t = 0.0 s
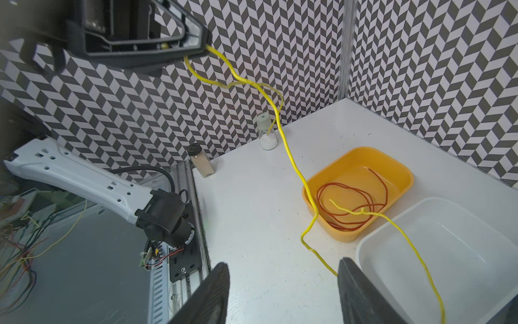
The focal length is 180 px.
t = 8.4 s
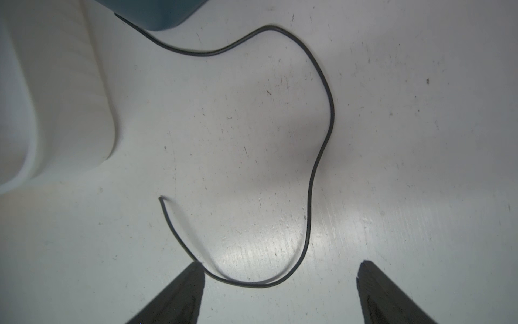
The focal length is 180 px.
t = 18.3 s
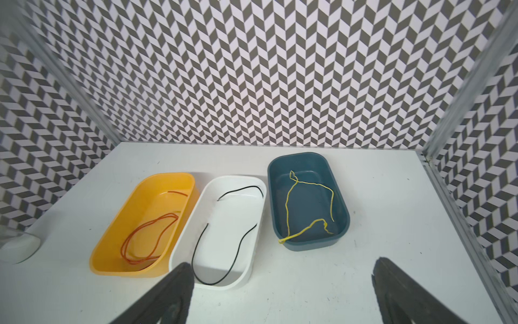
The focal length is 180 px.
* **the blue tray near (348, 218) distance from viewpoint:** 0.40 metres.
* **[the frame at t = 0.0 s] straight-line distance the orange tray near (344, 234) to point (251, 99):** 0.53 metres.
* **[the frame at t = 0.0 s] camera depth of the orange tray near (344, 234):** 0.38 metres.
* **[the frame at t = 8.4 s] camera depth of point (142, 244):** 0.20 metres.
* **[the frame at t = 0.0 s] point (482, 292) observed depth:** 0.32 metres.
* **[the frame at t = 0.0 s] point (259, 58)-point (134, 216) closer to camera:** Point (134, 216).
